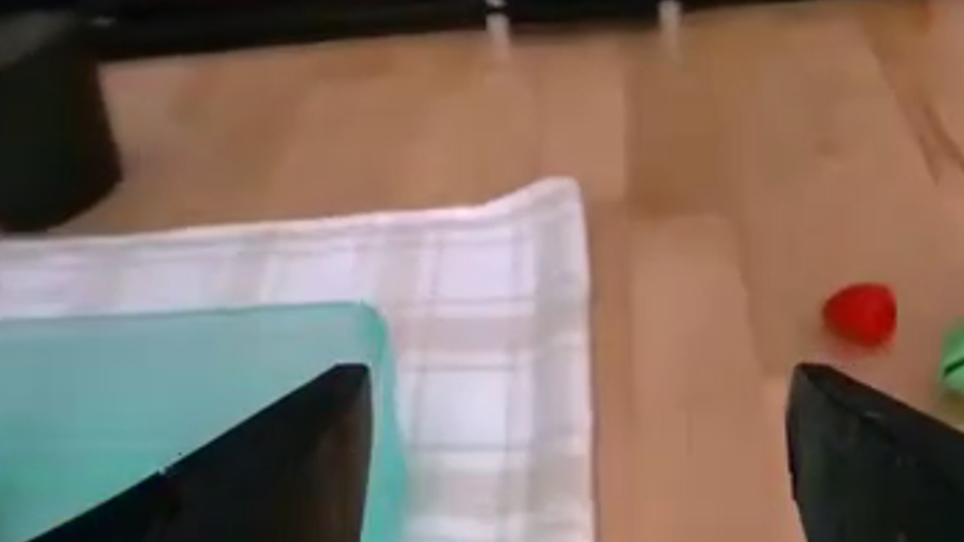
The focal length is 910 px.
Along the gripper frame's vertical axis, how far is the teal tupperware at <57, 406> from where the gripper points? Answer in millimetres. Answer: You'd move 116 millimetres down.
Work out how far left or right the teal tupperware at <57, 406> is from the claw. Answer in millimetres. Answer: Best guess: 180 millimetres to the left.
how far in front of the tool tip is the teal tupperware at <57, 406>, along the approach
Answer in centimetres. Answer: 20.4 centimetres ahead.
